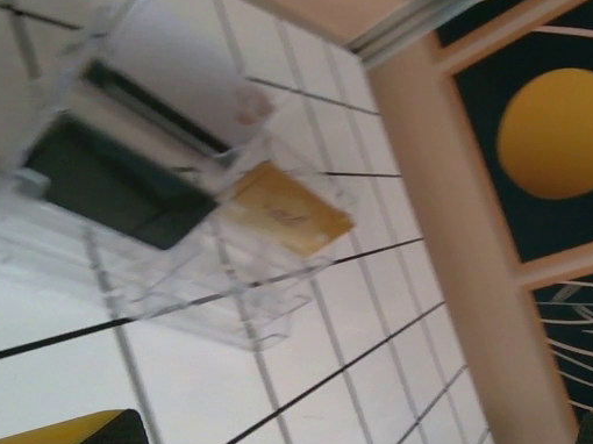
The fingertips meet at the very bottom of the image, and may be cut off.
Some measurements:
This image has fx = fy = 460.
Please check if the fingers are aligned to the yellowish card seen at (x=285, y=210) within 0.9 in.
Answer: No.
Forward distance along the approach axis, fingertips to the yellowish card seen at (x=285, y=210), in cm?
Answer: About 22.0 cm.
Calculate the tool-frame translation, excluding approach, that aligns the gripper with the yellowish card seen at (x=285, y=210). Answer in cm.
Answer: Left by 4.9 cm, down by 3.1 cm.
